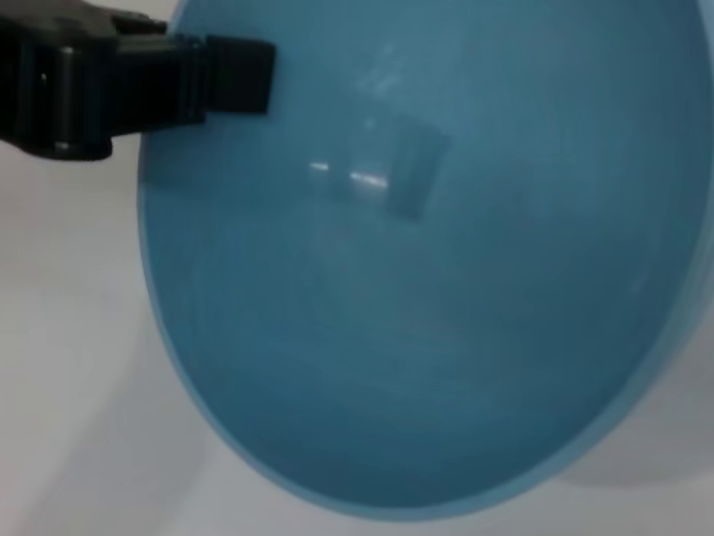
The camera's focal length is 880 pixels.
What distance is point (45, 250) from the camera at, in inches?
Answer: That's 16.3 inches.
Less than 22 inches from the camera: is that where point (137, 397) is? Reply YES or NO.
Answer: YES
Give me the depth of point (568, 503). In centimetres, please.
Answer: The depth is 24.1 centimetres.
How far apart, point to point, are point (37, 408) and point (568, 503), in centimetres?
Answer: Somewhere around 23.3 centimetres.
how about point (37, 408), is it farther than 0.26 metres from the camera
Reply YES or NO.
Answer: YES
